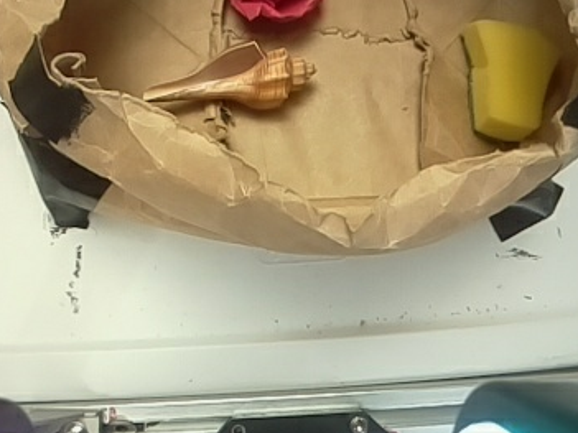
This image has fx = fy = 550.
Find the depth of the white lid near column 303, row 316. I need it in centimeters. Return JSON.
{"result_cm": 28}
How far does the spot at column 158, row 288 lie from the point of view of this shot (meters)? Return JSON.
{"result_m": 0.27}
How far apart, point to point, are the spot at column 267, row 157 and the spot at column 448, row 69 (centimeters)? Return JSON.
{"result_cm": 11}
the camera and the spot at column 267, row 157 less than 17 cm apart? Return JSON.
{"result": false}
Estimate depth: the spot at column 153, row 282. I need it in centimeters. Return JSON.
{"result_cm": 27}
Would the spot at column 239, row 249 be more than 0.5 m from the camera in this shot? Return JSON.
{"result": false}
